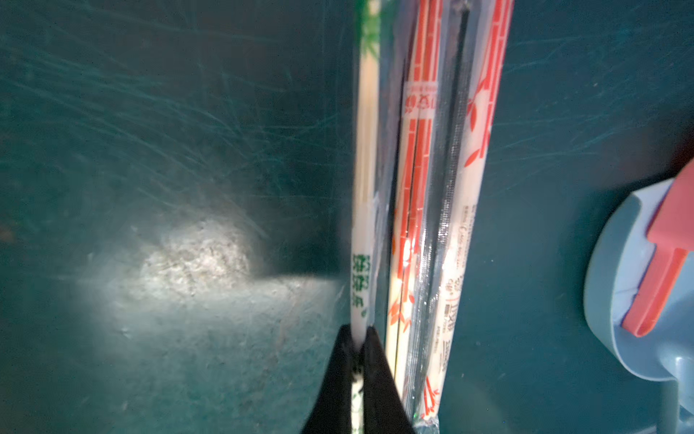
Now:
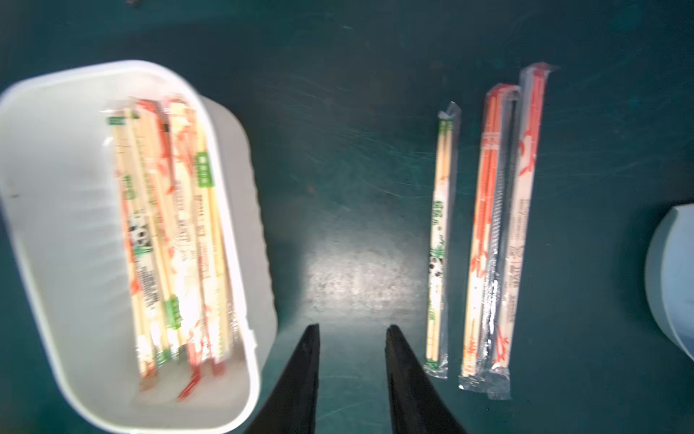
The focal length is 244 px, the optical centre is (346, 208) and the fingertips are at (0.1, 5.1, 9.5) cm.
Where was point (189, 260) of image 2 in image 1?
out of view
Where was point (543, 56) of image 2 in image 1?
out of view
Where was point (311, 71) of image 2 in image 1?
out of view
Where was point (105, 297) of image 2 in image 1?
out of view
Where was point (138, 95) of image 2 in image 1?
out of view
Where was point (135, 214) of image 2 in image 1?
out of view
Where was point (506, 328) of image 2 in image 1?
[437, 379]
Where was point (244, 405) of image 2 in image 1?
out of view
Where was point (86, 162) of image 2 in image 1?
out of view
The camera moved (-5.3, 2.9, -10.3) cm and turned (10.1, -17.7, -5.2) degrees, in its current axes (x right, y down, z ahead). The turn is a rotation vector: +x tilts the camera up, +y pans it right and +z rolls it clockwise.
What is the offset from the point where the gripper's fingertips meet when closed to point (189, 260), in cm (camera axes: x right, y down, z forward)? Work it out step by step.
Same point in image 1: out of view, so can't triangulate
Depth by eye ≈ 20.4 cm
Right of the camera ≈ -13.1 cm
Down from the camera ≈ 4.0 cm
From the fingertips = (right, down, depth) - fingertips = (-13.1, 4.0, 20.4) - (0.1, 5.1, 9.5) = (-13.2, -1.1, 10.9) cm
Would the fingertips close on that exact spot? no
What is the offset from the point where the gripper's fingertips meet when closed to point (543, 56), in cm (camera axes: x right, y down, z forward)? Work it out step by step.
Same point in image 1: out of view, so can't triangulate
Depth by eye ≈ 17.7 cm
Right of the camera ≈ 14.4 cm
Down from the camera ≈ -10.3 cm
From the fingertips = (right, down, depth) - fingertips = (14.4, -10.3, 17.7) - (0.1, 5.1, 9.5) = (14.3, -15.4, 8.2) cm
Would the fingertips close on that exact spot? no
